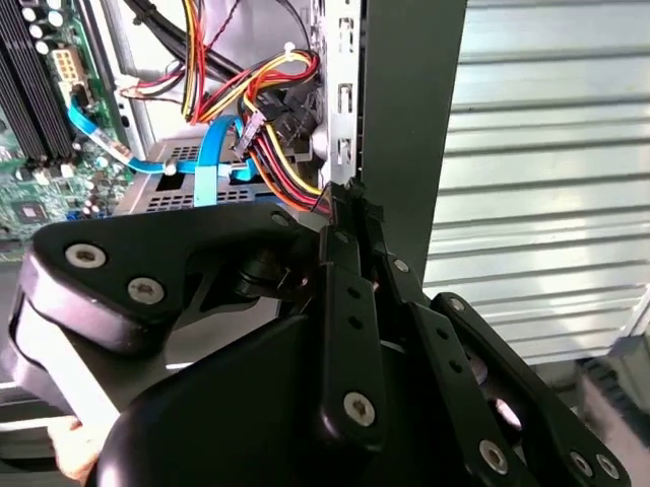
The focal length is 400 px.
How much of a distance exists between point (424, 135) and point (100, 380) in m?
0.143

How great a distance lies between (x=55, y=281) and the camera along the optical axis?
0.064 metres

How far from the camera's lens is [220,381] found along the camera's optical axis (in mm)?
65

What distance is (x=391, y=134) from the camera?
16.3 cm

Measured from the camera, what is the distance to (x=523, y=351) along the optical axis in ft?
1.793

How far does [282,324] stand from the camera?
0.085 m

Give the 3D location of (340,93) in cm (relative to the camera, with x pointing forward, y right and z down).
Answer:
(15.6, 0.7, -5.7)

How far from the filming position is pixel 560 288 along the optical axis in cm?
48.7

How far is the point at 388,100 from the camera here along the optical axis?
15.5 centimetres

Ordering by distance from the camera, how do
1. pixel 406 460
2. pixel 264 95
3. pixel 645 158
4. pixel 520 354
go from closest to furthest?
pixel 406 460 < pixel 264 95 < pixel 645 158 < pixel 520 354

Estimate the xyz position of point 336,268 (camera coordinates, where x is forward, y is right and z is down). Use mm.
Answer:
(99, 3, 7)

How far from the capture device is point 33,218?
329 mm

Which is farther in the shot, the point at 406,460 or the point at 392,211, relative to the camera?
the point at 392,211

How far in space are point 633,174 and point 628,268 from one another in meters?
0.138

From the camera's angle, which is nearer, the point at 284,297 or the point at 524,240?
the point at 284,297

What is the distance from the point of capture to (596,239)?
0.448 meters

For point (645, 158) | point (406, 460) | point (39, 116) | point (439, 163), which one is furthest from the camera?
point (645, 158)

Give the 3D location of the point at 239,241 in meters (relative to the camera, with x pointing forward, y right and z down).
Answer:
(0.098, -0.021, 0.000)

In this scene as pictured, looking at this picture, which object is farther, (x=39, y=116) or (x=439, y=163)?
(x=39, y=116)

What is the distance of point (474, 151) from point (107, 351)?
0.361 m

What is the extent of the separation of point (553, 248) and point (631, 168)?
0.351 ft

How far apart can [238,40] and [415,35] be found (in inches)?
7.15

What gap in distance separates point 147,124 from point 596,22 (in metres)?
0.360
